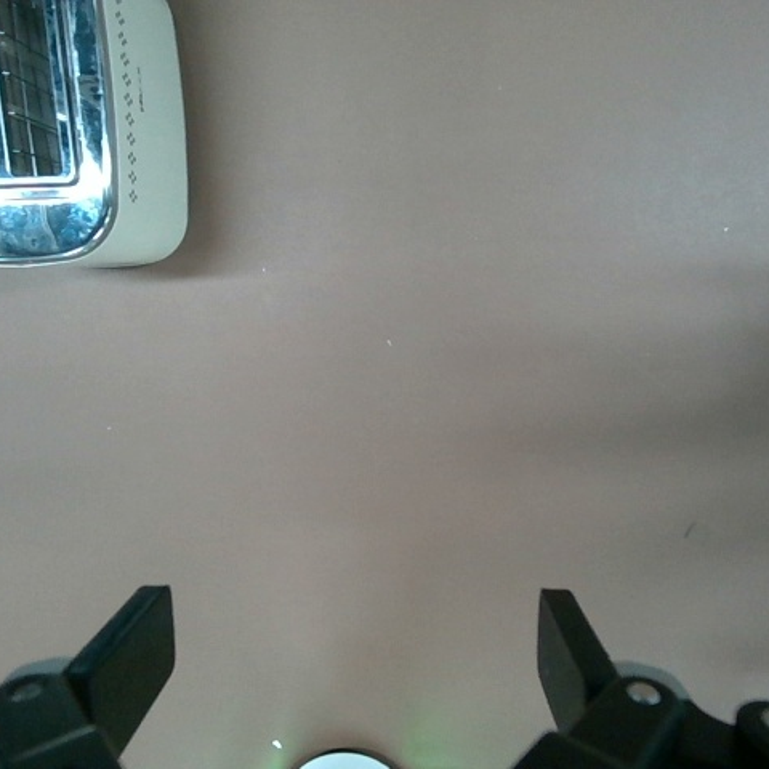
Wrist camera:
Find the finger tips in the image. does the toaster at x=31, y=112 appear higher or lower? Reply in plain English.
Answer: In the image, the toaster at x=31, y=112 appears higher than the finger tips.
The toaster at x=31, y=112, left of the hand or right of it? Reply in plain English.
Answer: That's left.
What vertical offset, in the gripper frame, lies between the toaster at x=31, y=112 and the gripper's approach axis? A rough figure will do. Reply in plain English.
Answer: Looks like 231 millimeters up.
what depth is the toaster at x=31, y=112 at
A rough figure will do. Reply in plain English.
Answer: The camera is 427 millimeters from the toaster at x=31, y=112.
